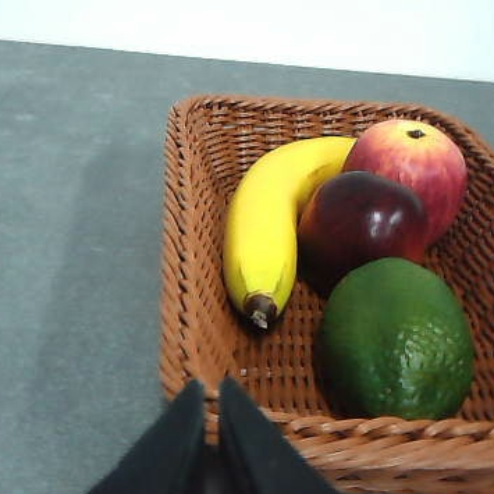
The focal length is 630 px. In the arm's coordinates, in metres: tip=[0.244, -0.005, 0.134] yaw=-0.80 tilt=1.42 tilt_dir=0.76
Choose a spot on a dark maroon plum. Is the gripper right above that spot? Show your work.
Dark maroon plum: at (363, 221)
Where the gripper would land: below the picture
Offset right in the picture ~ 0.075 m
Offset up in the picture ~ 0.172 m
Picture right, in the arm's axes = (cos(yaw), sin(yaw)) = (cos(-0.80), sin(-0.80)) = (0.697, -0.717)
Picture up, in the arm's axes = (-sin(yaw), cos(yaw)) = (0.717, 0.697)
Move = offset right * picture right + offset up * picture up = 0.075 * (0.697, -0.717) + 0.172 * (0.717, 0.697) = (0.176, 0.066) m
New position = tip + move = (0.244, -0.005) + (0.176, 0.066) = (0.420, 0.061) m
Length of the move = sqrt(0.176**2 + 0.066**2) = 0.188 m
Lined up (within 0.02 m)? 0.188 >= 0.02, so no
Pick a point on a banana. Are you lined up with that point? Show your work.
Banana: at (267, 221)
Where the gripper would land: below the picture
Offset right in the picture ~ 0.031 m
Offset up in the picture ~ 0.184 m
Picture right, in the arm's axes = (cos(yaw), sin(yaw)) = (cos(-0.80), sin(-0.80)) = (0.697, -0.717)
Picture up, in the arm's axes = (-sin(yaw), cos(yaw)) = (0.717, 0.697)
Move = offset right * picture right + offset up * picture up = 0.031 * (0.697, -0.717) + 0.184 * (0.717, 0.697) = (0.154, 0.106) m
New position = tip + move = (0.244, -0.005) + (0.154, 0.106) = (0.398, 0.101) m
Length of the move = sqrt(0.154**2 + 0.106**2) = 0.187 m
Lined up (within 0.02 m)? 0.187 >= 0.02, so no
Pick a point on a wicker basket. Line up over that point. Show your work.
Wicker basket: at (199, 329)
Where the gripper would land: below the picture
Offset right in the picture ~ -0.001 m
Offset up in the picture ~ 0.095 m
Picture right, in the arm's axes = (cos(yaw), sin(yaw)) = (cos(-0.80), sin(-0.80)) = (0.697, -0.717)
Picture up, in the arm's axes = (-sin(yaw), cos(yaw)) = (0.717, 0.697)
Move = offset right * picture right + offset up * picture up = -0.001 * (0.697, -0.717) + 0.095 * (0.717, 0.697) = (0.067, 0.067) m
New position = tip + move = (0.244, -0.005) + (0.067, 0.067) = (0.311, 0.062) m
Length of the move = sqrt(0.067**2 + 0.067**2) = 0.095 m
Lined up before the move (within 0.02 m)? 0.095 >= 0.02, so no
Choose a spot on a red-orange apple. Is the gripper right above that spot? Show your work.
Red-orange apple: at (408, 160)
Where the gripper would land: below the picture
Offset right in the picture ~ 0.106 m
Offset up in the picture ~ 0.223 m
Picture right, in the arm's axes = (cos(yaw), sin(yaw)) = (cos(-0.80), sin(-0.80)) = (0.697, -0.717)
Picture up, in the arm's axes = (-sin(yaw), cos(yaw)) = (0.717, 0.697)
Move = offset right * picture right + offset up * picture up = 0.106 * (0.697, -0.717) + 0.223 * (0.717, 0.697) = (0.234, 0.079) m
New position = tip + move = (0.244, -0.005) + (0.234, 0.079) = (0.478, 0.074) m
Length of the move = sqrt(0.234**2 + 0.079**2) = 0.247 m
Lined up (within 0.02 m)? 0.247 >= 0.02, so no
